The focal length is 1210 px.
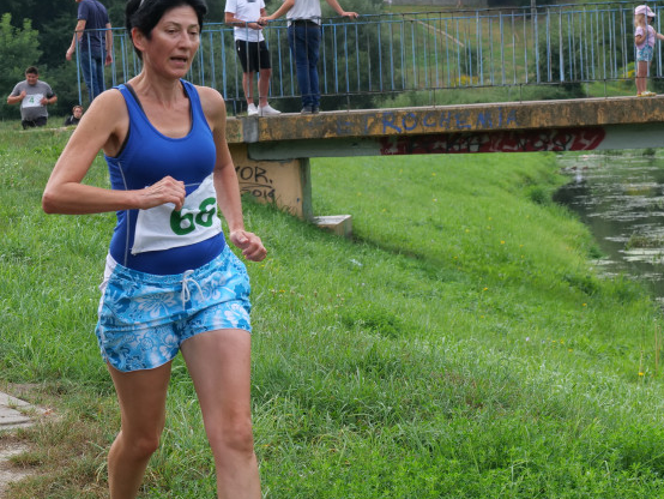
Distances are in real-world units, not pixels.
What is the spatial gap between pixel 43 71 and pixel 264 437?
5293 cm

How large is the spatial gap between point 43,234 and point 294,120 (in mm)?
5041

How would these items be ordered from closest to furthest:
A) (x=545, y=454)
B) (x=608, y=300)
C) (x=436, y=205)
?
1. (x=545, y=454)
2. (x=608, y=300)
3. (x=436, y=205)

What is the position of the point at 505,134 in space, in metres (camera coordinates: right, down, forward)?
(2.31, -1.53, 16.11)

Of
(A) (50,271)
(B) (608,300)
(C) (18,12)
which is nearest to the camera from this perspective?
(A) (50,271)

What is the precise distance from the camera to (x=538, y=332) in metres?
12.1

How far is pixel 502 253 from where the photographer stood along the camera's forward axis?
59.2 ft

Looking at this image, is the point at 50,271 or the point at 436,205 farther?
the point at 436,205

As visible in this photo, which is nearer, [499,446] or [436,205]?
[499,446]

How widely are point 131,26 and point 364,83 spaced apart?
29617 mm

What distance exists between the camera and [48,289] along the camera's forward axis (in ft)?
30.6

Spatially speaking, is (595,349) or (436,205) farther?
(436,205)

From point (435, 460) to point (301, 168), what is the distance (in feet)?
37.7

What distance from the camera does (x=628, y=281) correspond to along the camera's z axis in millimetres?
17520

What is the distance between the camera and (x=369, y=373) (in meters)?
7.44

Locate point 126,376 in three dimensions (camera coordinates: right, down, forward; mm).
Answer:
(-707, 435, 4164)

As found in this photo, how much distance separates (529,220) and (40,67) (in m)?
38.5

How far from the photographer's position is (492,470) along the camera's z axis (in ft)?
18.3

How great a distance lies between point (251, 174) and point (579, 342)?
21.6 feet

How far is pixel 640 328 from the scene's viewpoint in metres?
13.6

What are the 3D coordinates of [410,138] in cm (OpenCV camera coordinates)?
(105, -149, 1623)

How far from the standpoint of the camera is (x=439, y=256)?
56.9ft

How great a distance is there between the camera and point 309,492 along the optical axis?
5313 mm
